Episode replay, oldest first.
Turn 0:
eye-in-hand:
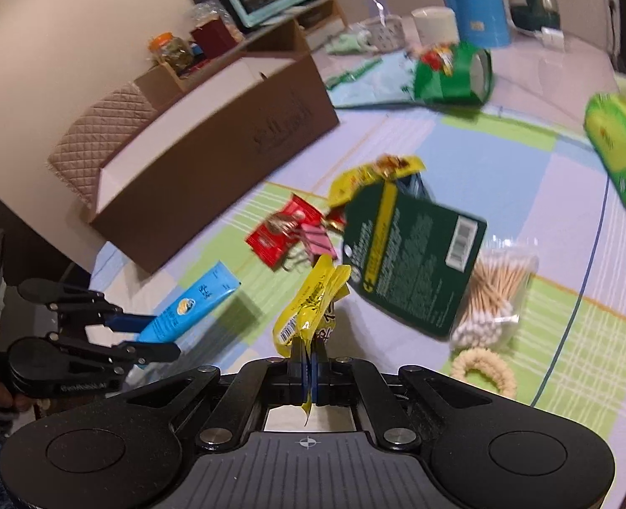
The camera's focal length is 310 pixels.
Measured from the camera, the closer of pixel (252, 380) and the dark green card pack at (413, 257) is pixel (252, 380).
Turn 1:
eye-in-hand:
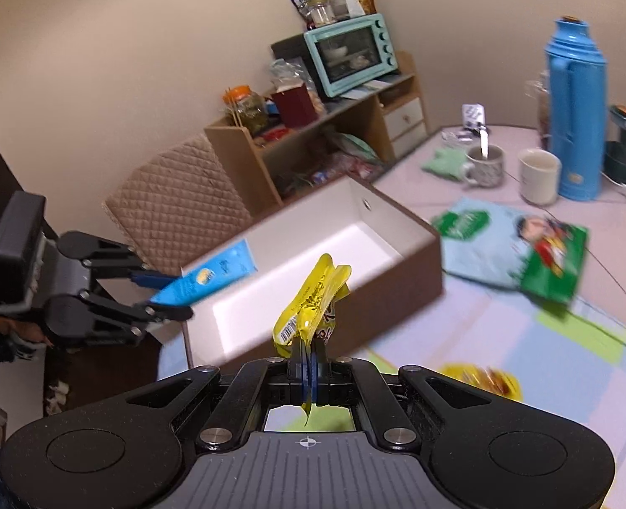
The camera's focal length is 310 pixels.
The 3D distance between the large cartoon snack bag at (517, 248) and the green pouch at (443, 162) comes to 34 centimetres.
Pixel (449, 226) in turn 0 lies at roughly 19 centimetres from the camera.
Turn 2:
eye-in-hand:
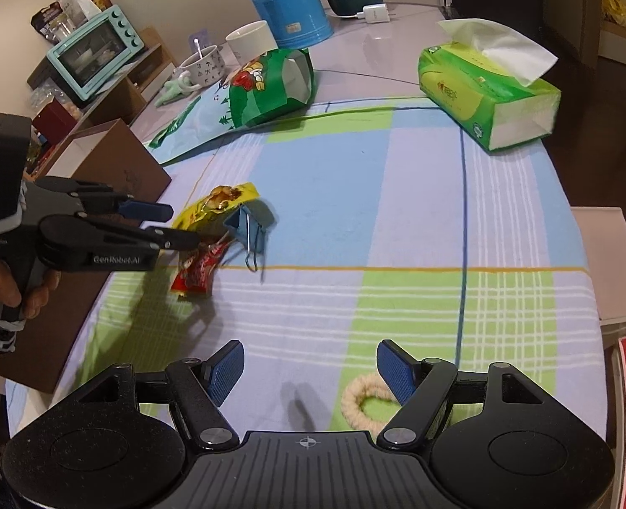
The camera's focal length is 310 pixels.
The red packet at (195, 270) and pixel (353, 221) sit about 14 centimetres from each other.
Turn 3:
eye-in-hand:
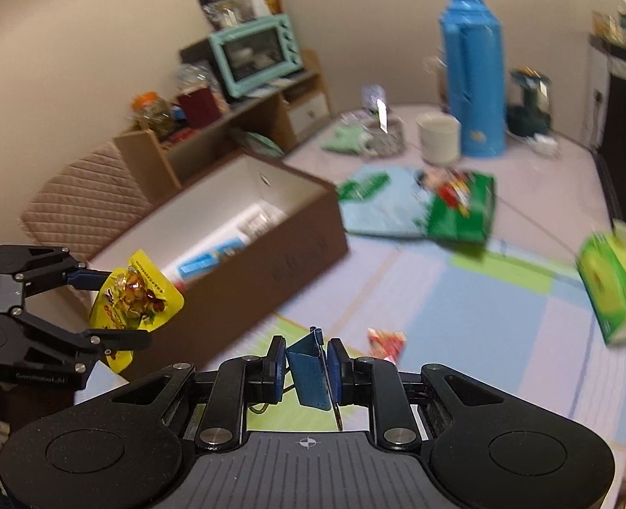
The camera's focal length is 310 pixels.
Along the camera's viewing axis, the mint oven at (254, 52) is 115 centimetres out.
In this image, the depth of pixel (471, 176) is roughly 39 centimetres.
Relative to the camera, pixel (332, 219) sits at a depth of 39 centimetres.
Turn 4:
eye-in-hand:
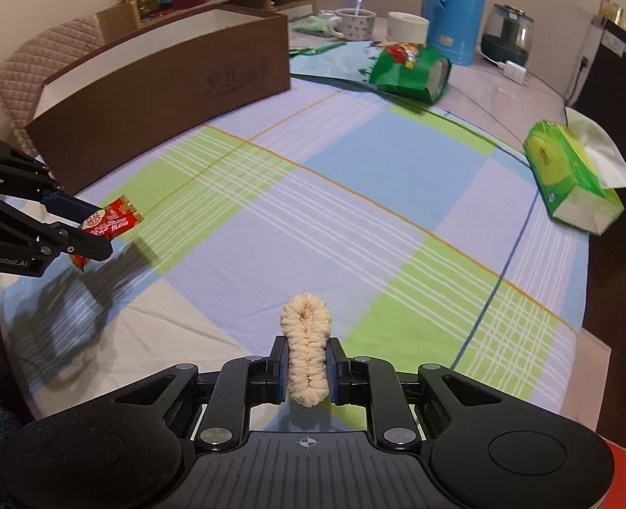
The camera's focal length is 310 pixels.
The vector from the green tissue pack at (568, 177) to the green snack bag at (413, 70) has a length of 24 centimetres.
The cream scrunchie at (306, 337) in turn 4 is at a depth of 14 centimetres.
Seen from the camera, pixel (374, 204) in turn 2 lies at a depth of 26 centimetres.
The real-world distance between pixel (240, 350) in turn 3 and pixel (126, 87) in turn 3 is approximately 124 centimetres.
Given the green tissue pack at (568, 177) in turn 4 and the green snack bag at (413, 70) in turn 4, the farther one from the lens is the green snack bag.
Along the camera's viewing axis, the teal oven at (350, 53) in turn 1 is 114 centimetres out.
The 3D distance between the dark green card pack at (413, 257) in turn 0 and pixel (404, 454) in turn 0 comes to 18 centimetres.
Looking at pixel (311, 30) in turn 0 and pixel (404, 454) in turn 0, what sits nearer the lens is pixel (404, 454) in turn 0.
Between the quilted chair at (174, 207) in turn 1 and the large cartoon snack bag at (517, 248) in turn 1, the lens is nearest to the large cartoon snack bag.
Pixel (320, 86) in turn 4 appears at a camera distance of 42 centimetres.
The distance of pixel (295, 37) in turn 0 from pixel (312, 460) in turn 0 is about 145 centimetres.
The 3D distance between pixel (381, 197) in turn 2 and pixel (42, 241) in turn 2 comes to 26 centimetres.
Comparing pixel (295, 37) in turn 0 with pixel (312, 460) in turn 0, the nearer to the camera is pixel (312, 460) in turn 0.
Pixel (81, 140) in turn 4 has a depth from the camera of 27 centimetres.
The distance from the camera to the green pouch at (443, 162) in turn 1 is 65 centimetres.
